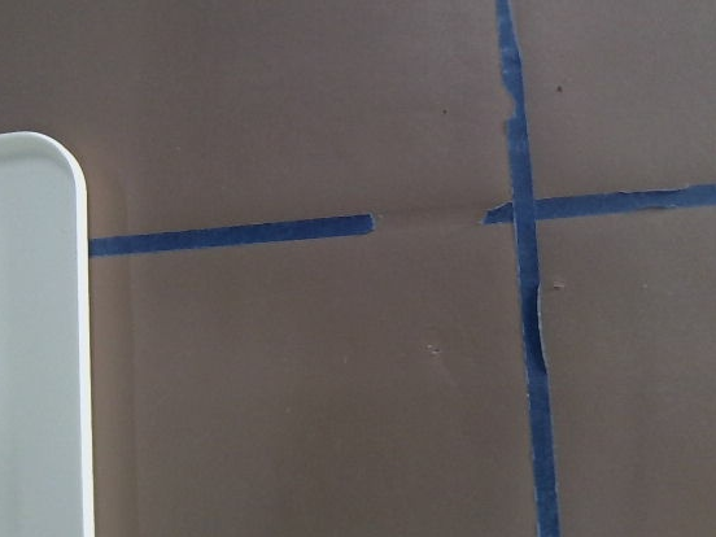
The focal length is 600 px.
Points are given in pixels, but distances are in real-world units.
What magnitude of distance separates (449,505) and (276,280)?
13.4 cm

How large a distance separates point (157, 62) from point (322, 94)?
9.2 cm

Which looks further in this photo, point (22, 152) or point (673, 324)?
point (22, 152)

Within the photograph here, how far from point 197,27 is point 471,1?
0.470 ft

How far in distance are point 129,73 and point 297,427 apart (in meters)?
0.207

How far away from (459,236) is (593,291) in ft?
0.218

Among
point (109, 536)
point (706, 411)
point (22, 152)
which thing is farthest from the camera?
point (22, 152)

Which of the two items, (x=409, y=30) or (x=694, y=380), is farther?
(x=409, y=30)

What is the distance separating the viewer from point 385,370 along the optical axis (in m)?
0.290

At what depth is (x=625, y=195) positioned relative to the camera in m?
0.283

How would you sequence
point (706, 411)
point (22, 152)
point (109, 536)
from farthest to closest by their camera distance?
point (22, 152) → point (109, 536) → point (706, 411)

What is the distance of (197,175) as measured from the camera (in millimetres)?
309

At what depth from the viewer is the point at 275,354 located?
0.974 feet

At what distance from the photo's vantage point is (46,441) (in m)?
0.305

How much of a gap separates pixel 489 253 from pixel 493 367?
5.4 centimetres

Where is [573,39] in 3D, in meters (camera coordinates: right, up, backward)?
(0.105, 0.112, -0.292)

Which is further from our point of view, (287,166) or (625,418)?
(287,166)

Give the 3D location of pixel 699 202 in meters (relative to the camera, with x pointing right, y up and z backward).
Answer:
(0.158, 0.030, -0.280)

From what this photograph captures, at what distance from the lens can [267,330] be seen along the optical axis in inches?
11.75

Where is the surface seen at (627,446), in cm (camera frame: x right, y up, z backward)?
(12.2, -8.1, -27.5)

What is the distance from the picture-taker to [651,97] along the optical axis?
0.286 m

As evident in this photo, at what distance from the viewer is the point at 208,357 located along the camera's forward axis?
301 mm

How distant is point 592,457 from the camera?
27.7 cm
